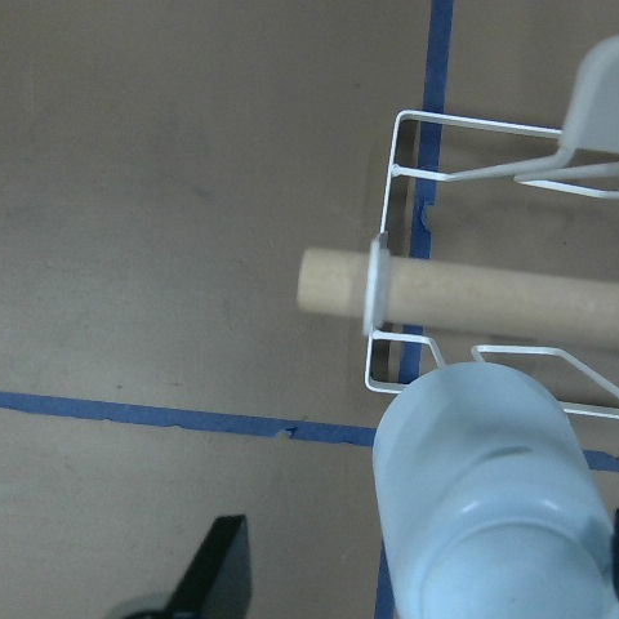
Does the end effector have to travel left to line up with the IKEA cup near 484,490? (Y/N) N
